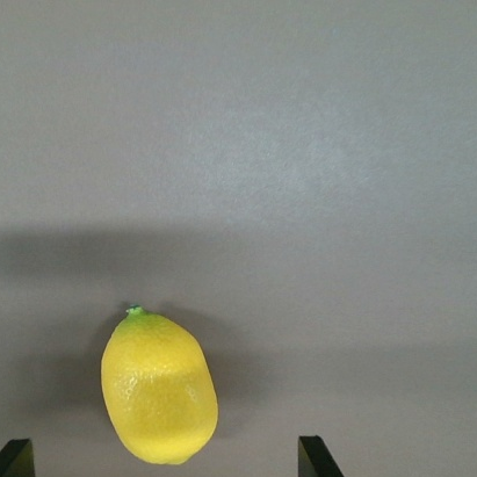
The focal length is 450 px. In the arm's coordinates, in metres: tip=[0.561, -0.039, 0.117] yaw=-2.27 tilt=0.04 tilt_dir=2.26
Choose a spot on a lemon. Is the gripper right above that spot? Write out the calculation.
Lemon: at (159, 388)
Going straight down, the gripper lands at: (175, 376)
Error right in the picture ≈ -0.008 m
Error up in the picture ≈ -0.006 m
Picture right, in the arm's axes = (cos(yaw), sin(yaw)) = (cos(-2.27), sin(-2.27)) = (-0.644, -0.765)
Picture up, in the arm's axes = (-sin(yaw), cos(yaw)) = (0.765, -0.644)
Move = error right × picture right + error up × picture up = -0.008 × (-0.644, -0.765) + (-0.006) × (0.765, -0.644) = (0.001, 0.010) m
Target = tip + move = (0.561, -0.039) + (0.001, 0.010) = (0.562, -0.029) m
Distance to move = √(0.001² + 0.010²) = 0.010 m
Lined up (within 0.02 m)? 0.010 < 0.02, so yes
